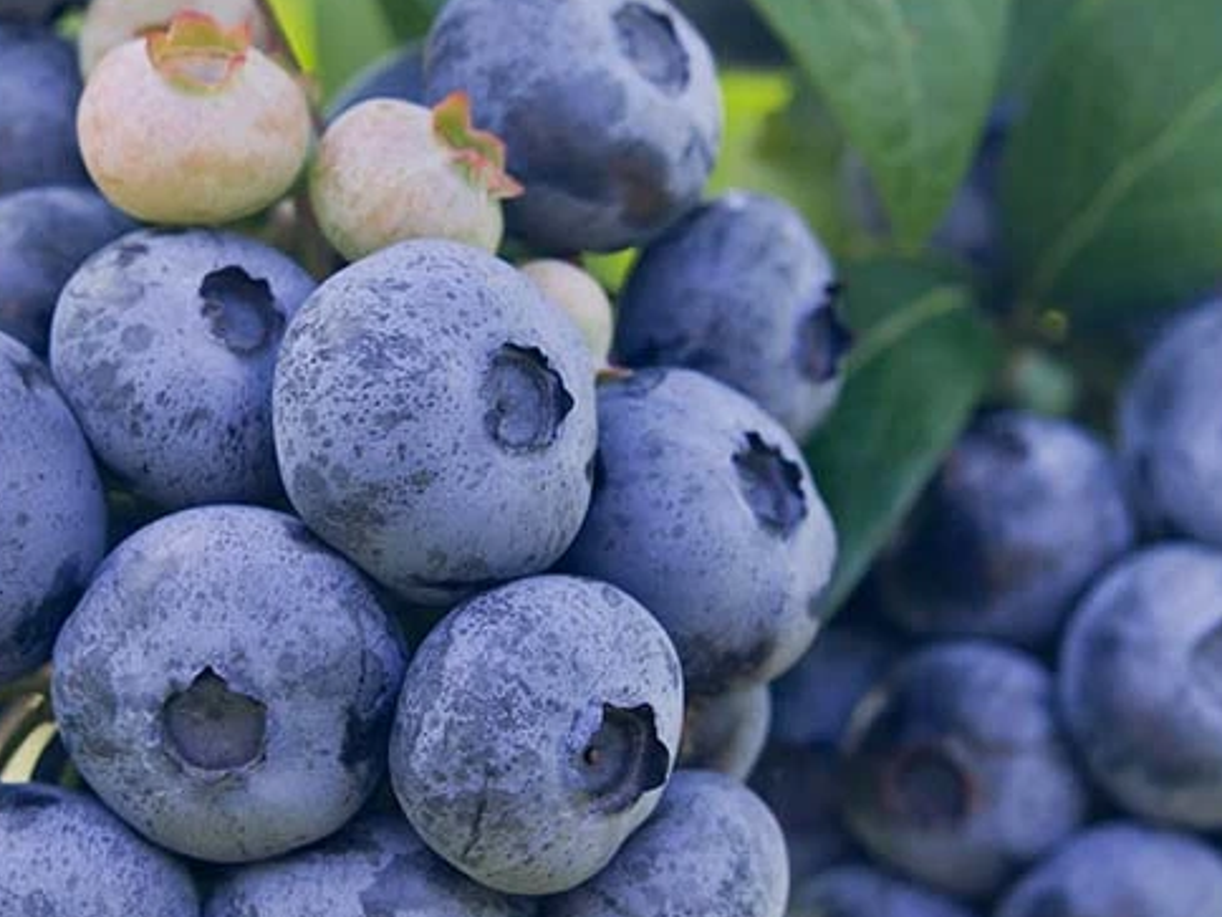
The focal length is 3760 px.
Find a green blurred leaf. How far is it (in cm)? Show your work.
Pixel: (897, 402)
Endpoints: (834, 610), (935, 271)
Apparent size = sqrt((935 - 834)^2 + (610 - 271)^2) = 354 px
Actual size: about 2.0 cm
Distance from the camera = focal length * actual size / apparent size = 3760 * 2.0 / 354 = 21.2 cm
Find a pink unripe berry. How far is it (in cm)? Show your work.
Pixel: (193, 125)
Endpoints: (77, 119), (311, 132)
Apparent size = sqrt((311 - 77)^2 + (132 - 119)^2) = 234 px
Actual size: about 1.1 cm
Distance from the camera = focal length * actual size / apparent size = 3760 * 1.1 / 234 = 17.7 cm
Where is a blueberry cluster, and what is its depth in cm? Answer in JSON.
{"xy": [1187, 743], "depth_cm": 20.4}
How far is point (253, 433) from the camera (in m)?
0.169
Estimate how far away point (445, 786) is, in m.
0.161
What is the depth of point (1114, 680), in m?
0.206
